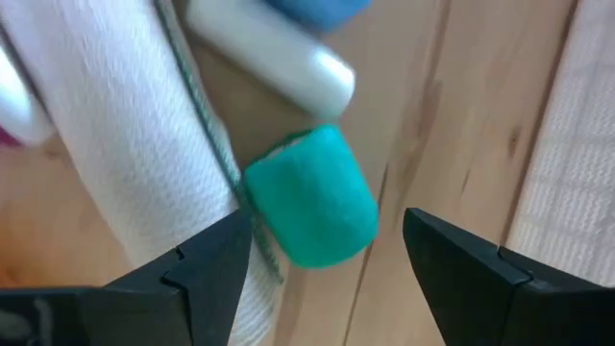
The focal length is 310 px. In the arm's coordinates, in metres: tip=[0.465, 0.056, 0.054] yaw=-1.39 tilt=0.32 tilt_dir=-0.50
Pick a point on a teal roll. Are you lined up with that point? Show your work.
Teal roll: pixel (312, 196)
Where the gripper would land: (324, 215)
Gap right in the picture ≈ -0.005 m
Gap up in the picture ≈ 0.008 m
Picture right, in the arm's axes = (cos(yaw), sin(yaw)) = (cos(-1.39), sin(-1.39)) = (0.180, -0.984)
Picture up, in the arm's axes = (-sin(yaw), cos(yaw)) = (0.984, 0.180)
Move = gap right × picture right + gap up × picture up = -0.005 × (0.180, -0.984) + 0.008 × (0.984, 0.180) = (0.007, 0.006) m
Target = tip + move = (0.465, 0.056) + (0.007, 0.006) = (0.472, 0.062) m
Distance to move = √(0.007² + 0.006²) = 0.009 m
Lined up (within 0.02 m)? 0.009 < 0.02, so yes
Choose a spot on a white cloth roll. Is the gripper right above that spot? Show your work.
White cloth roll: pixel (126, 144)
Where the gripper would land: (324, 215)
Gap right in the picture ≈ -0.071 m
Gap up in the picture ≈ 0.028 m
Picture right, in the arm's axes = (cos(yaw), sin(yaw)) = (cos(-1.39), sin(-1.39)) = (0.180, -0.984)
Picture up, in the arm's axes = (-sin(yaw), cos(yaw)) = (0.984, 0.180)
Move = gap right × picture right + gap up × picture up = -0.071 × (0.180, -0.984) + 0.028 × (0.984, 0.180) = (0.015, 0.075) m
Target = tip + move = (0.465, 0.056) + (0.015, 0.075) = (0.480, 0.131) m
Distance to move = √(0.015² + 0.075²) = 0.076 m
Lined up (within 0.02 m)? 0.076 ≥ 0.02, so no
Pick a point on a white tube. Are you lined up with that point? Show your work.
White tube: pixel (274, 58)
Where the gripper would land: (324, 215)
Gap right in the picture ≈ -0.018 m
Gap up in the picture ≈ 0.065 m
Picture right, in the arm's axes = (cos(yaw), sin(yaw)) = (cos(-1.39), sin(-1.39)) = (0.180, -0.984)
Picture up, in the arm's axes = (-sin(yaw), cos(yaw)) = (0.984, 0.180)
Move = gap right × picture right + gap up × picture up = -0.018 × (0.180, -0.984) + 0.065 × (0.984, 0.180) = (0.061, 0.029) m
Target = tip + move = (0.465, 0.056) + (0.061, 0.029) = (0.526, 0.085) m
Distance to move = √(0.061² + 0.029²) = 0.068 m
Lined up (within 0.02 m)? 0.068 ≥ 0.02, so no
